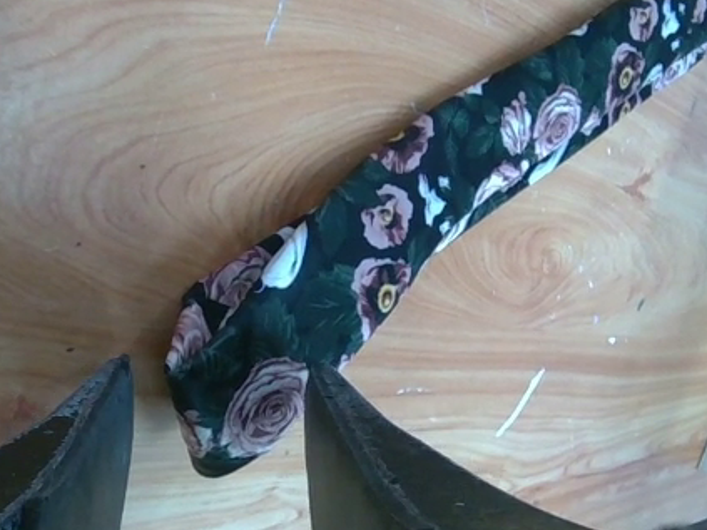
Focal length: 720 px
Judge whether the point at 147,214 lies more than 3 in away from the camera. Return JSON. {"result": true}
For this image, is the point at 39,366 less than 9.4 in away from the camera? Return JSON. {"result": true}
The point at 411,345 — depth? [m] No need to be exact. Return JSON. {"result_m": 0.23}
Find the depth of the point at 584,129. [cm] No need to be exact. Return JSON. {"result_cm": 24}
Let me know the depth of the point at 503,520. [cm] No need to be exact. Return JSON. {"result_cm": 8}
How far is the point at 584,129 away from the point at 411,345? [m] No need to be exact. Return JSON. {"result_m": 0.09}
